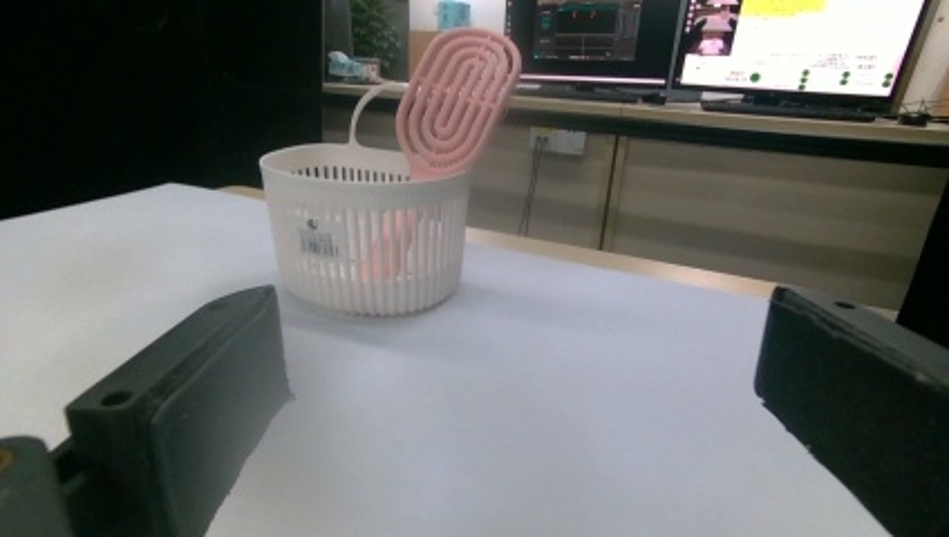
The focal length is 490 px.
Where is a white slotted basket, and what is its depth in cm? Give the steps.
Pixel: (368, 227)
Edges: (272, 222), (468, 187)
Span in pixels = sqrt((468 - 272)^2 + (222 - 187)^2) = 199 px
Real span: about 14.1 cm
Distance from the camera = focal length * real span / span in pixels = 490 * 14.1 / 199 = 34.7 cm
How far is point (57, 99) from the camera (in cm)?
125.1
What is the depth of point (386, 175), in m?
0.415
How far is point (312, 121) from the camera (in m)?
1.443
